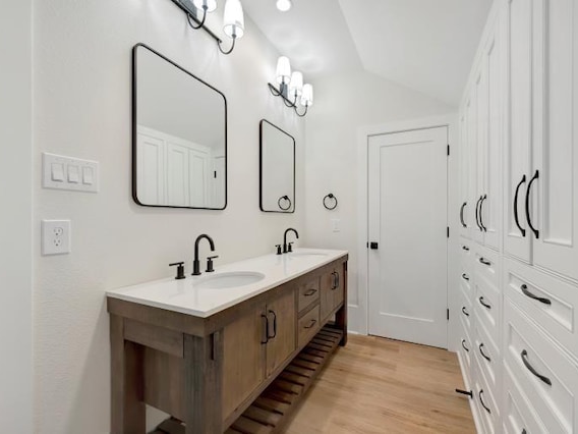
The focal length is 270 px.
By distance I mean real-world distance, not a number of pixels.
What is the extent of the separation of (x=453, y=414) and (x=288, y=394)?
3.32 feet

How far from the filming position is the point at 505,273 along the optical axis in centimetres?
108

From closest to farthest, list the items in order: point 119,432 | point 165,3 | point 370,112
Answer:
point 119,432
point 165,3
point 370,112

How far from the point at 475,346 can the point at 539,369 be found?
3.07ft

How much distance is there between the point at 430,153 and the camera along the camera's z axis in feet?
8.16

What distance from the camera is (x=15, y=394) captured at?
91cm

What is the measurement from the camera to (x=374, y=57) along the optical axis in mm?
2314

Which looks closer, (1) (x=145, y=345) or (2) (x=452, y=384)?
(1) (x=145, y=345)

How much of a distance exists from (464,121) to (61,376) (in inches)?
109

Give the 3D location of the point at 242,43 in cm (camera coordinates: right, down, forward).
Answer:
(-34, -127, 202)

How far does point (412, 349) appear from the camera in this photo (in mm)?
2444

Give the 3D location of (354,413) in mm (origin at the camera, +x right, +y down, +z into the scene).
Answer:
(404, 1195, 1656)

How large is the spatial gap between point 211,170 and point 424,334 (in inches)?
93.6

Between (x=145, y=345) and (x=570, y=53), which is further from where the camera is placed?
(x=145, y=345)

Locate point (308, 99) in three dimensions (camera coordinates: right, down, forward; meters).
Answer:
(0.20, -1.16, 2.69)

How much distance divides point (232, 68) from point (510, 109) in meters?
1.66

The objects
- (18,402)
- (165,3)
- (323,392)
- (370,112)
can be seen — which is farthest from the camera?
(370,112)

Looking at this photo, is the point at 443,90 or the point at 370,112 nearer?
the point at 443,90

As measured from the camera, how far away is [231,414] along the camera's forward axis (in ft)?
3.53

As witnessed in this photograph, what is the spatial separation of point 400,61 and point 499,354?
82.7 inches

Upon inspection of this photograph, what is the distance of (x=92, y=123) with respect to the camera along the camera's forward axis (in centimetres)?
113

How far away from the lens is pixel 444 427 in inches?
60.1

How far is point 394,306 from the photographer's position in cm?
265
